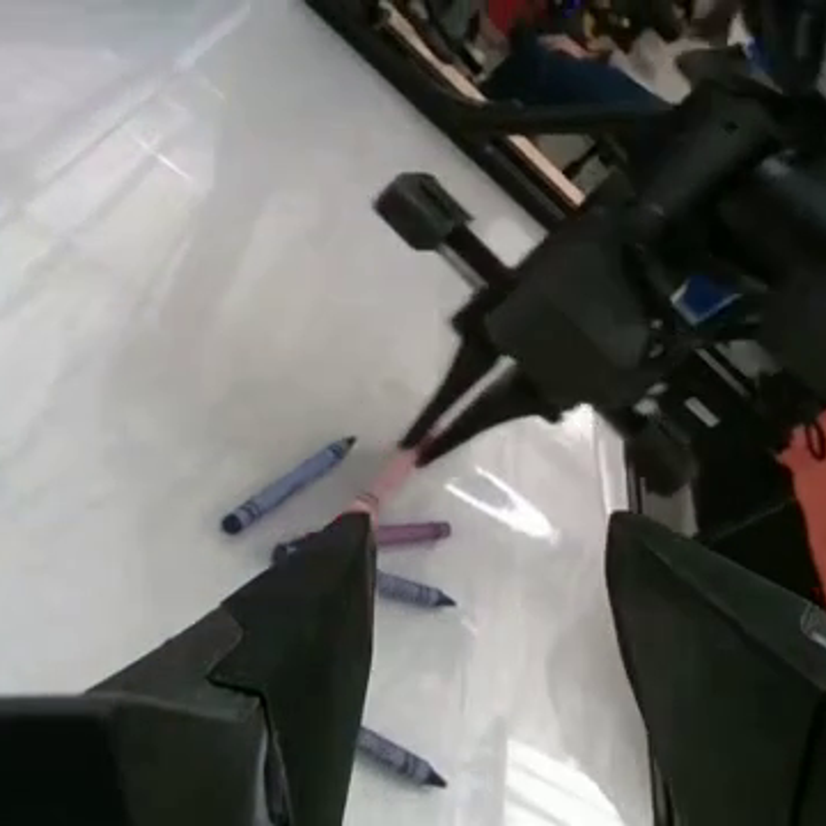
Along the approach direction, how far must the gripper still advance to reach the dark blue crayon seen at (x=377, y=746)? 0.132 meters.
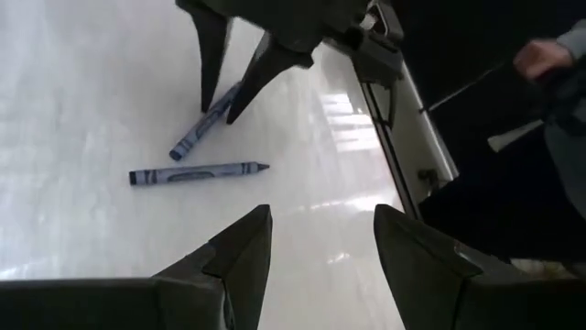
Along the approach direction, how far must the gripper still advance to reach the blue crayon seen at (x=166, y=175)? 0.085 meters.
